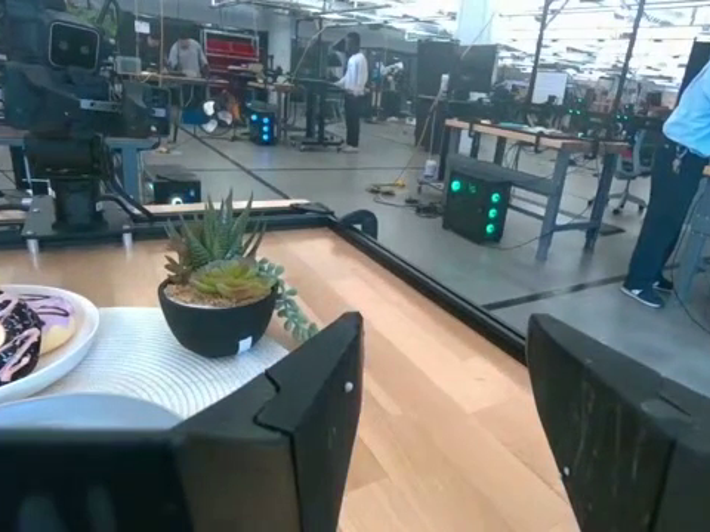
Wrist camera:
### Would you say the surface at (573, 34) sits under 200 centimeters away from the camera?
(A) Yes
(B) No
B

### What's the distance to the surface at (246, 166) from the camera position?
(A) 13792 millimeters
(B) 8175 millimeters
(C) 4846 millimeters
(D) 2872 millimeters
C

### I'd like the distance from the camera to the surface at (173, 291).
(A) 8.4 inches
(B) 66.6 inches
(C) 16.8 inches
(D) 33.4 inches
C

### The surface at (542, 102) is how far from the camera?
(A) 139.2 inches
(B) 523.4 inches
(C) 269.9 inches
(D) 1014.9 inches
A

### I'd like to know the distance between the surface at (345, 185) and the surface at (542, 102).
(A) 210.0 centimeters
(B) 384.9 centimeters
A

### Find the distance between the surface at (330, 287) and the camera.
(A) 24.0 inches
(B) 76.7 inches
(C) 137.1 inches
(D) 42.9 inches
A

